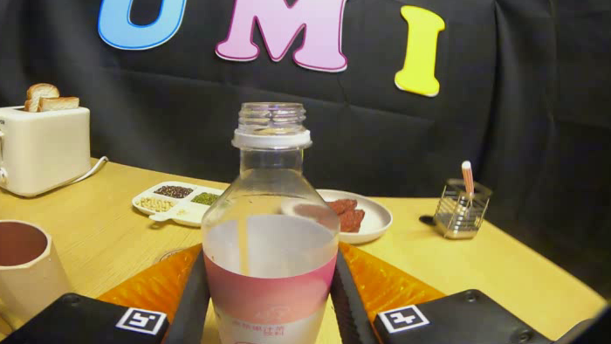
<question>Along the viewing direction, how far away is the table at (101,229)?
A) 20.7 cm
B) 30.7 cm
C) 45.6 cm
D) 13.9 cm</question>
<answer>B</answer>
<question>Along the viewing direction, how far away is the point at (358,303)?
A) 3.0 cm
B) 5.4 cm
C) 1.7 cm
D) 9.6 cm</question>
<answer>D</answer>
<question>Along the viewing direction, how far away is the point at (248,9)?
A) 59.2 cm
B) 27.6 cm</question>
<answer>A</answer>
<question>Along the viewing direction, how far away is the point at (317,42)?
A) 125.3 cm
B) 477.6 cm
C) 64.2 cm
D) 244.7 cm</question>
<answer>C</answer>
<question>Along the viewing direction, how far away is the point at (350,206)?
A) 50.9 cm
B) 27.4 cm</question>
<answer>A</answer>
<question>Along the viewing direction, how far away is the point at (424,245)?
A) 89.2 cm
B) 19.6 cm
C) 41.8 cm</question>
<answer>C</answer>
